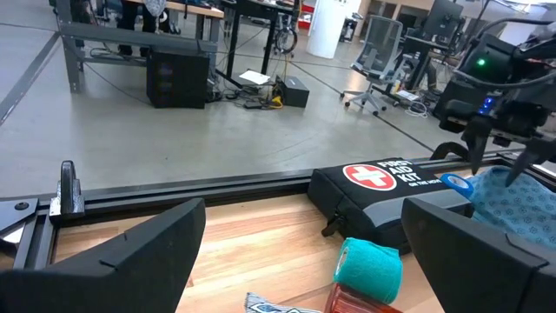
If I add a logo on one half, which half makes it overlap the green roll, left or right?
right
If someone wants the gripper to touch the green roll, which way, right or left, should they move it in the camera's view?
right
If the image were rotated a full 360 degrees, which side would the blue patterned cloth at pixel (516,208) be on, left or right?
right
